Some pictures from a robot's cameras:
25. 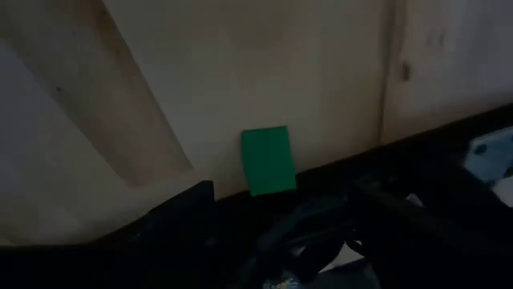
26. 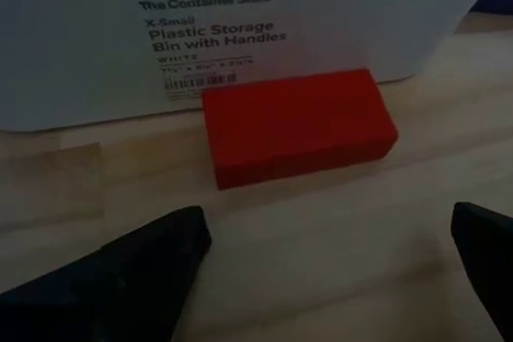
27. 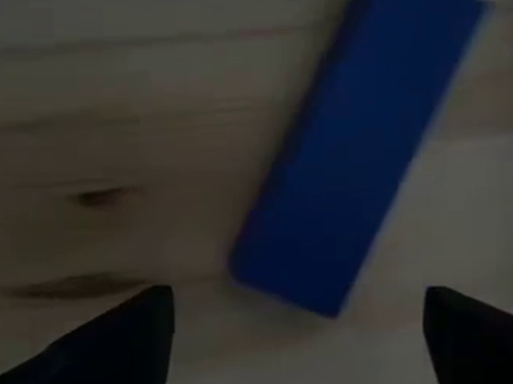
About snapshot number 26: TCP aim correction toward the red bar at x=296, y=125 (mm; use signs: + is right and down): -11, -26
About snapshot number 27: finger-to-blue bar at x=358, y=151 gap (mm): 35
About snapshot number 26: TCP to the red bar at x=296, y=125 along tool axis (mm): 11
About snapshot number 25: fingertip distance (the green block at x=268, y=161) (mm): 59
